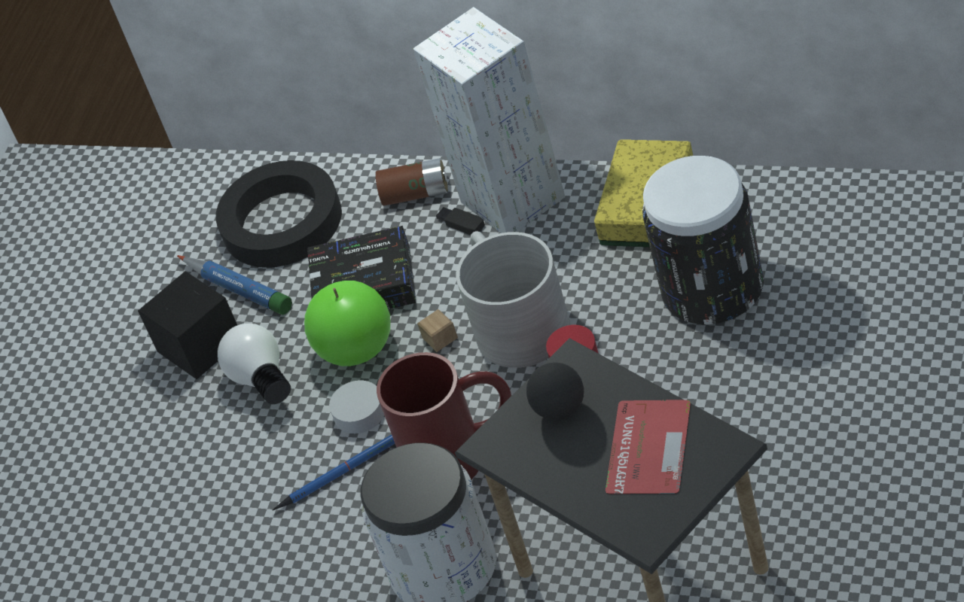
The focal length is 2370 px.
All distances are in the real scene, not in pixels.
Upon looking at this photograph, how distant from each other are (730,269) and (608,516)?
33.6cm

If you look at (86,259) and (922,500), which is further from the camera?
(86,259)

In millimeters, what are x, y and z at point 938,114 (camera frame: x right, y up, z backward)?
(463, 190, -2405)

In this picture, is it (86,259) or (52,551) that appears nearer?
(52,551)

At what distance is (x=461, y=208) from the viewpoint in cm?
216.0

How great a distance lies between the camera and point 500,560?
1882 mm

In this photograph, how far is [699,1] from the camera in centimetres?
236.9

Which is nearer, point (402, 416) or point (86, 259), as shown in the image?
point (402, 416)

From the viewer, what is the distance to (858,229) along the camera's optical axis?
2039 millimetres

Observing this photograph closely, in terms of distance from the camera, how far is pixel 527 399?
5.849ft

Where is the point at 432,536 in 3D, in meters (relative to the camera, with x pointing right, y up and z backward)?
(-0.037, -0.178, -1.791)

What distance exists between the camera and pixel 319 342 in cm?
202.0

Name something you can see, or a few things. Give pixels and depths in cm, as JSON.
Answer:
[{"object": "bulb", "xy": [254, 361], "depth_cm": 202.7}, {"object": "plug", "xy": [461, 220], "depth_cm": 213.5}]

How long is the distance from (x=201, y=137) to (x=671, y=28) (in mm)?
609

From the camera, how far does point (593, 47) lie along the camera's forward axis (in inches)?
96.64

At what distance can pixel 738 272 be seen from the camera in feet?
6.431

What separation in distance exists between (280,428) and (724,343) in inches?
15.16

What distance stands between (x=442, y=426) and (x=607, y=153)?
2.467 feet
